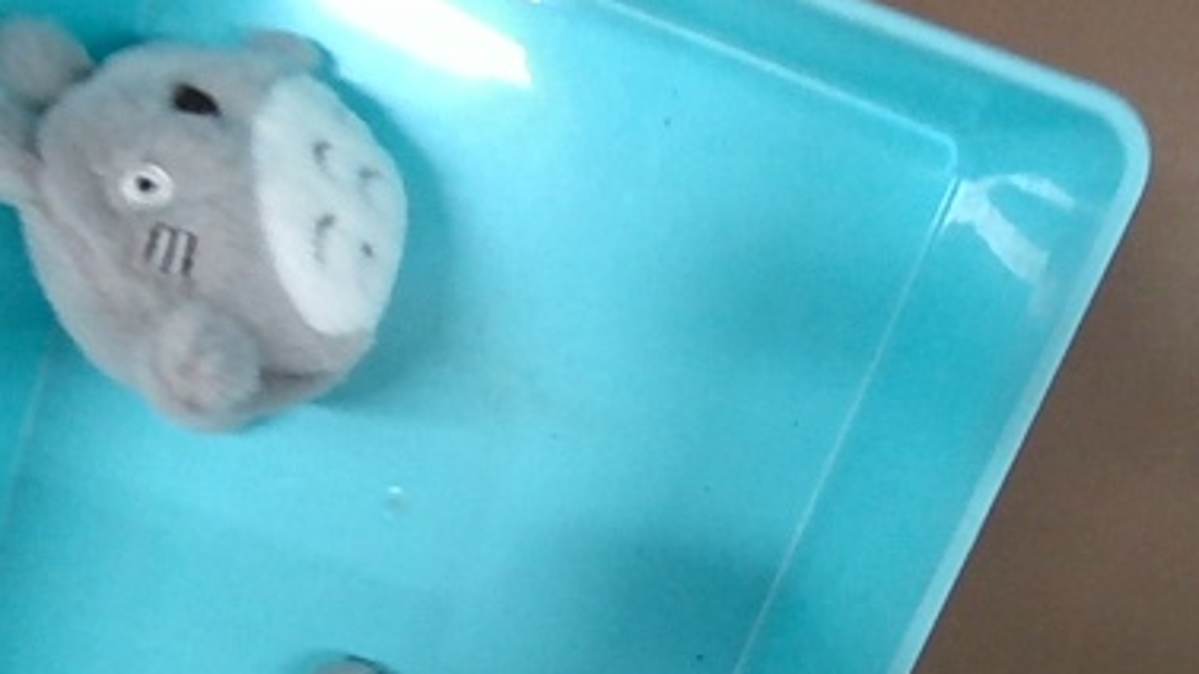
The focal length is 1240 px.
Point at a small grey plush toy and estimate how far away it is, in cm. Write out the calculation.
Position in the image: (211, 214)
Opposite edges: (79, 44), (338, 378)
Span in the image = √((338 - 79)² + (378 - 44)²) = 423 px
True span ≈ 9.8 cm
Depth = focal length × true span / span in the image = 1240 × 9.8 / 423 = 28.7 cm
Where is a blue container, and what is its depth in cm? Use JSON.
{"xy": [761, 246], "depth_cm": 33.5}
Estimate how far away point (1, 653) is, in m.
0.376
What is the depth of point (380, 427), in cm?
35.3
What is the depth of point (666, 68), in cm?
32.7
